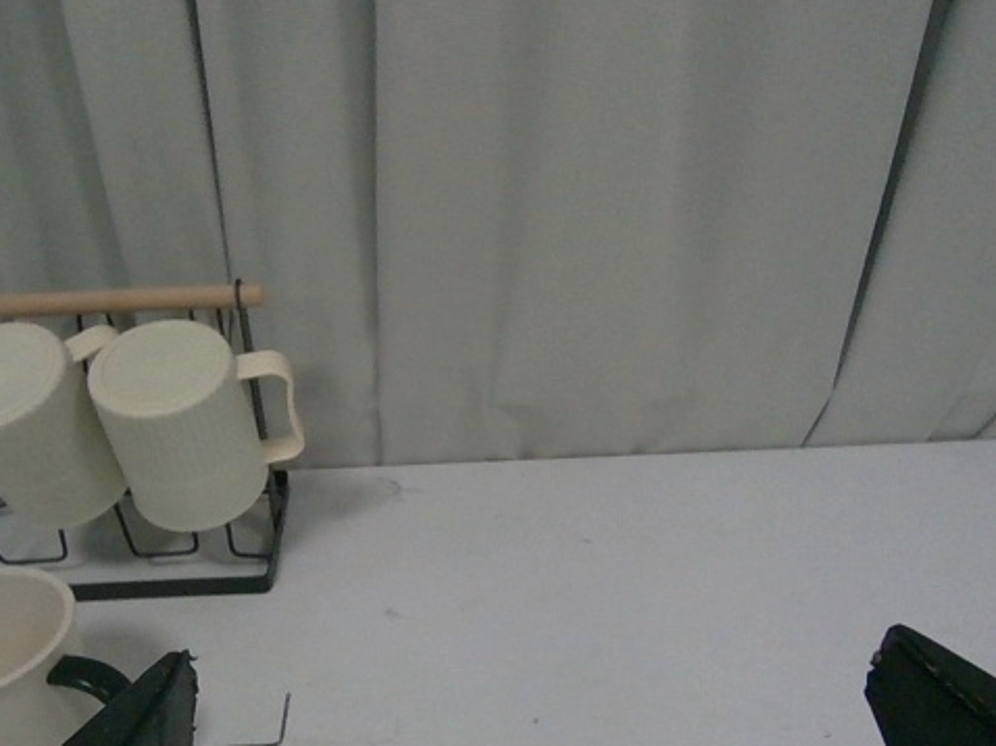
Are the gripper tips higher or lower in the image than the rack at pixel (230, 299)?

Lower

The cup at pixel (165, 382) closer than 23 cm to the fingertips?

No

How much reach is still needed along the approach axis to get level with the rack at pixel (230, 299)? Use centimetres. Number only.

38.8

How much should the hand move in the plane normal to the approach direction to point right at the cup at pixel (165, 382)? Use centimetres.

left 14.5, down 10.3

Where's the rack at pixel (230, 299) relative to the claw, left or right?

left

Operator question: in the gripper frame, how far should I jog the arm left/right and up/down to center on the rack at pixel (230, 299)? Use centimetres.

left 12.6, down 8.4

